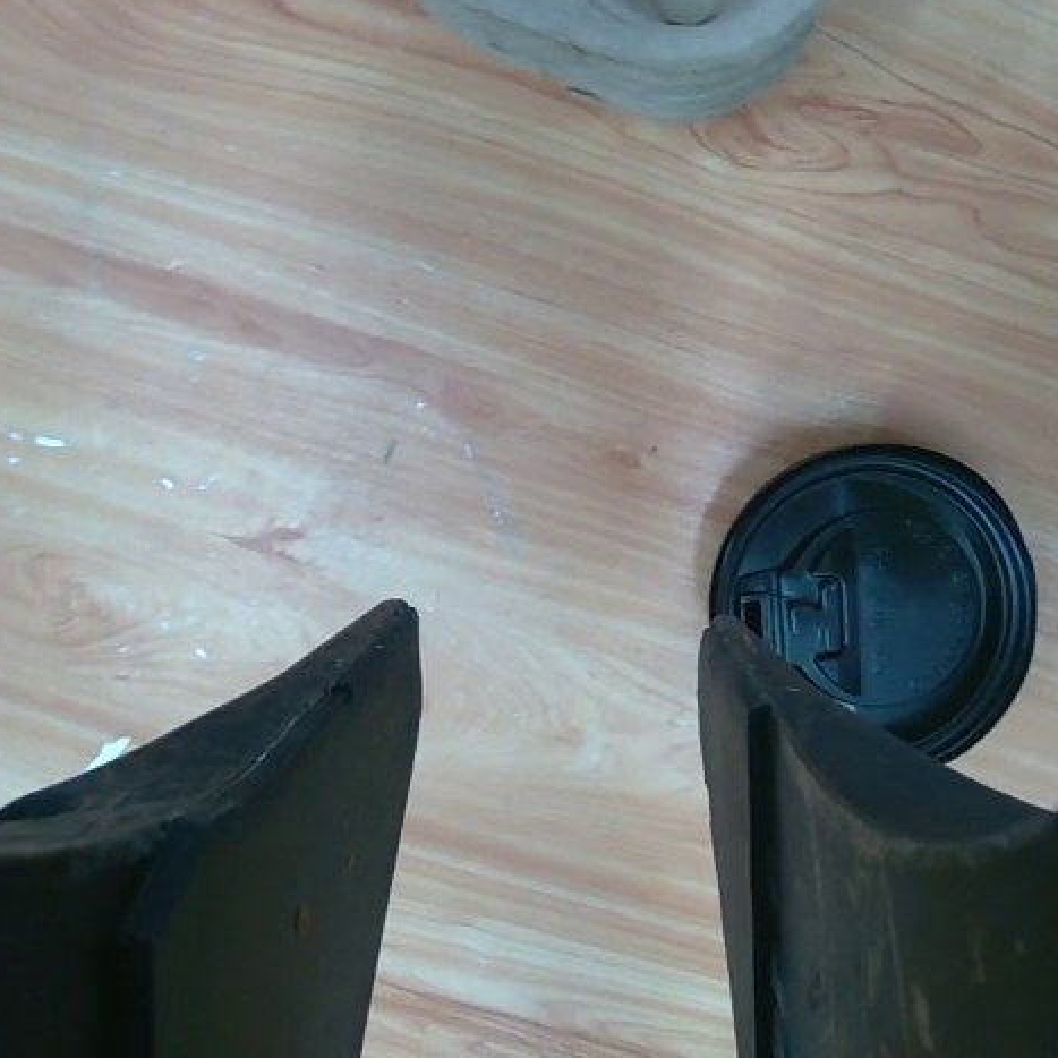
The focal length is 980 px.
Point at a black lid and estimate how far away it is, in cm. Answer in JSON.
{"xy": [875, 560], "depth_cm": 27.9}
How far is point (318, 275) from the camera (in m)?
0.287
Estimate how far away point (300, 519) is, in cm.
30.0
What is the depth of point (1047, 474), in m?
0.292
